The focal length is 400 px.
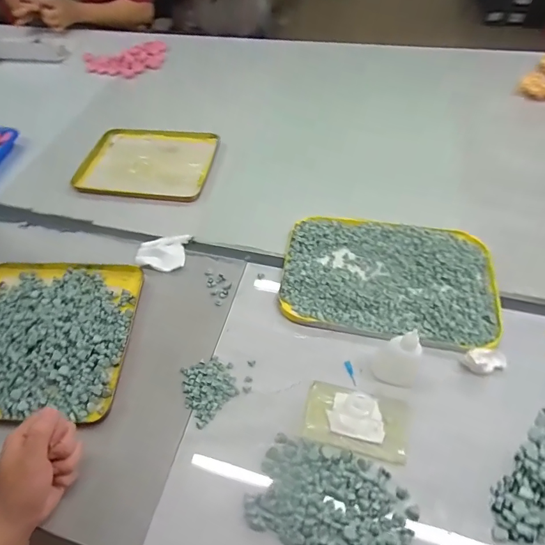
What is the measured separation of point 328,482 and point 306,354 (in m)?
0.15

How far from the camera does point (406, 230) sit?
630 millimetres

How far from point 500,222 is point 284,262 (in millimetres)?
372

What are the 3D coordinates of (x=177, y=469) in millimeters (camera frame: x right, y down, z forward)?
(-103, 211, 406)

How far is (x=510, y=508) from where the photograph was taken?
0.39 meters

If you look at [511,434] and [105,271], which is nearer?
[511,434]

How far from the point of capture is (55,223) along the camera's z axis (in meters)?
0.67

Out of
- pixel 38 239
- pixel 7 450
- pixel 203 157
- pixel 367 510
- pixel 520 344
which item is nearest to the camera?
pixel 7 450

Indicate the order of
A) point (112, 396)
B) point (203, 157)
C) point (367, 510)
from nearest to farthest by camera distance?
point (367, 510) < point (112, 396) < point (203, 157)

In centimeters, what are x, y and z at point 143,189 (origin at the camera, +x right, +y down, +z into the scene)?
(-23.7, -15.0, 70.8)

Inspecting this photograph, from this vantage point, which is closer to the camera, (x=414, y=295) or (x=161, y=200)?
(x=414, y=295)

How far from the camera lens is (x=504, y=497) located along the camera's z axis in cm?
40.0

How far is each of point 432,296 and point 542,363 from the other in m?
0.14

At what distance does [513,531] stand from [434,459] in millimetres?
86

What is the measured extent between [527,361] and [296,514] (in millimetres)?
332

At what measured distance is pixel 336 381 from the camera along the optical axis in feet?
1.58

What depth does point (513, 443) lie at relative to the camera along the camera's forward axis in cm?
44.9

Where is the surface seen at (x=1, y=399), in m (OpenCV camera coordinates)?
(-0.327, 0.153, 0.435)

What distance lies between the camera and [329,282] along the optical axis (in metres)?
0.56

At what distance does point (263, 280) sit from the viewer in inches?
22.83

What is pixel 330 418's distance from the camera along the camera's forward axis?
0.44 meters

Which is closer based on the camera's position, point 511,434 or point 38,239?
point 511,434

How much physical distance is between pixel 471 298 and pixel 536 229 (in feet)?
0.76
